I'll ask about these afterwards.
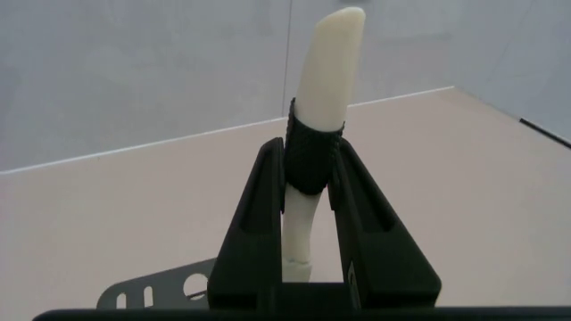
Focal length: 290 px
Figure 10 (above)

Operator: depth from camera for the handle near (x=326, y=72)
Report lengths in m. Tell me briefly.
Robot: The depth at the handle near (x=326, y=72) is 0.089m.
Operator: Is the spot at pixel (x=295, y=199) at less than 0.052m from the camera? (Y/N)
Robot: N.
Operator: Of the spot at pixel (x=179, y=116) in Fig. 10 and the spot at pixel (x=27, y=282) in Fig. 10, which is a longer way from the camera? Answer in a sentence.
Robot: Looking at the spot at pixel (x=179, y=116) in Fig. 10 and the spot at pixel (x=27, y=282) in Fig. 10, the one further back is the spot at pixel (x=179, y=116) in Fig. 10.
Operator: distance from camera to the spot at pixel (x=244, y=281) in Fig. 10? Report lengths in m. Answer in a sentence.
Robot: The spot at pixel (x=244, y=281) in Fig. 10 appears at a camera distance of 0.065m.
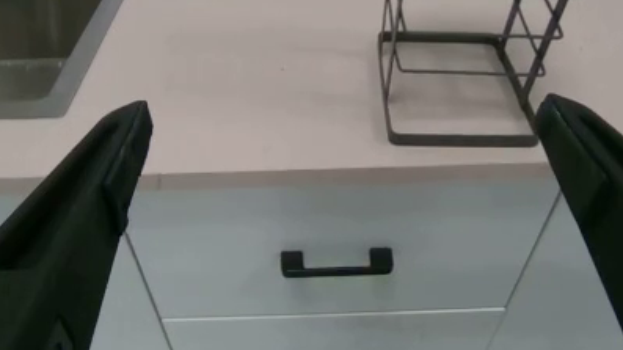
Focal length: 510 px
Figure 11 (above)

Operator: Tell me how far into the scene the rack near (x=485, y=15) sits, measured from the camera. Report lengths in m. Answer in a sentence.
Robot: The distance from the camera to the rack near (x=485, y=15) is 0.535m.
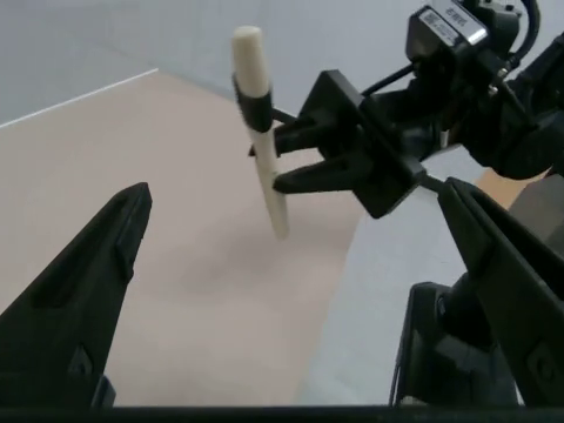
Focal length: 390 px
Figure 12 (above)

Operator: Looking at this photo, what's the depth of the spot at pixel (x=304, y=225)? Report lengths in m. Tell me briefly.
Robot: The depth of the spot at pixel (x=304, y=225) is 0.668m.
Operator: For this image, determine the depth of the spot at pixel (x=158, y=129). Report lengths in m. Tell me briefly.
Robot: The spot at pixel (x=158, y=129) is at a depth of 0.765m.
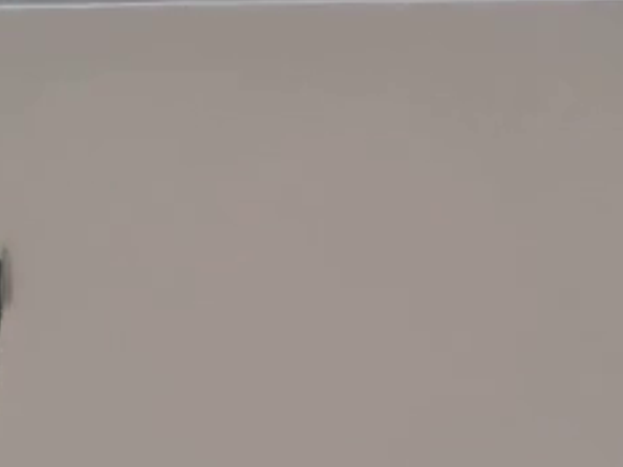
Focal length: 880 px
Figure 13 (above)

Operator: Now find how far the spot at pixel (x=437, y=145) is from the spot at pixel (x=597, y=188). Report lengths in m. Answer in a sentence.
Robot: The estimated distance from the spot at pixel (x=437, y=145) to the spot at pixel (x=597, y=188) is 0.095m.
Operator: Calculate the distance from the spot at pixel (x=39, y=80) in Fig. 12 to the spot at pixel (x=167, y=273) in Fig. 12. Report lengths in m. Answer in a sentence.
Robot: The straight-line distance between the spot at pixel (x=39, y=80) in Fig. 12 and the spot at pixel (x=167, y=273) in Fig. 12 is 0.459m.
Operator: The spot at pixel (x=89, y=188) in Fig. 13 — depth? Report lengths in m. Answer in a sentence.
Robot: Relative to the camera, the spot at pixel (x=89, y=188) in Fig. 13 sits at a depth of 0.494m.
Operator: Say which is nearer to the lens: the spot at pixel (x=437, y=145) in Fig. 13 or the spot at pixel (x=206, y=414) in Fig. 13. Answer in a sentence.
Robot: Of the two, the spot at pixel (x=437, y=145) in Fig. 13 and the spot at pixel (x=206, y=414) in Fig. 13, the one nearest the camera is the spot at pixel (x=206, y=414) in Fig. 13.
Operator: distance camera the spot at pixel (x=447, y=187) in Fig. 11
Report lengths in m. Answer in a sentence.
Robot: The spot at pixel (x=447, y=187) in Fig. 11 lies at roughly 0.406m from the camera.
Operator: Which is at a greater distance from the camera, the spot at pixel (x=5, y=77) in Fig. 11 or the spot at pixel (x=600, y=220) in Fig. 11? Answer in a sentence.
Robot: Checking the spot at pixel (x=5, y=77) in Fig. 11 against the spot at pixel (x=600, y=220) in Fig. 11, the farther from the camera turns out to be the spot at pixel (x=5, y=77) in Fig. 11.
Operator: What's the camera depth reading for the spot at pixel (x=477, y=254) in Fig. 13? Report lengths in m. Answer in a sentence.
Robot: The depth at the spot at pixel (x=477, y=254) in Fig. 13 is 0.456m.
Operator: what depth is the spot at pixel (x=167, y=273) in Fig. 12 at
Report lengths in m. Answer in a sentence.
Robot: The depth at the spot at pixel (x=167, y=273) in Fig. 12 is 0.488m.
